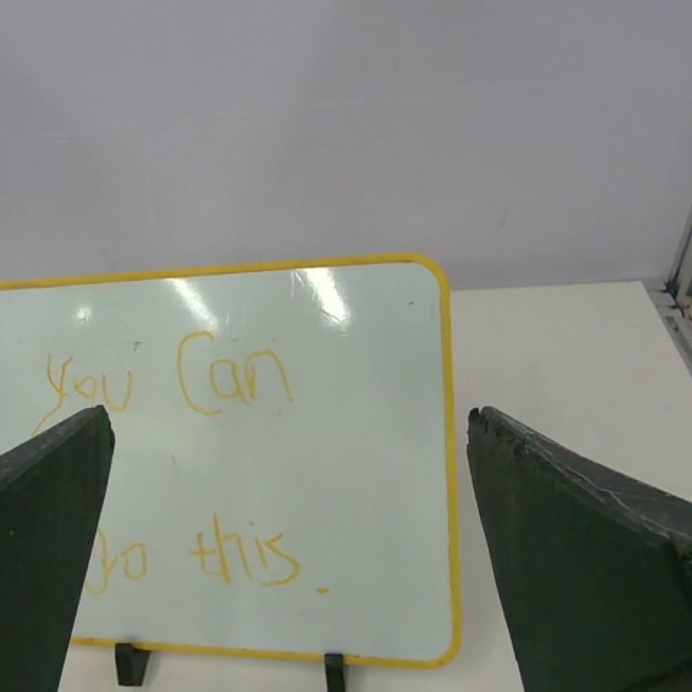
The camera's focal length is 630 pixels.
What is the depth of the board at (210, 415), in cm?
44.9
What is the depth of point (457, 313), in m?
0.729
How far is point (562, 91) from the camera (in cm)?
61.4
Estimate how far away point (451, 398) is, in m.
0.391
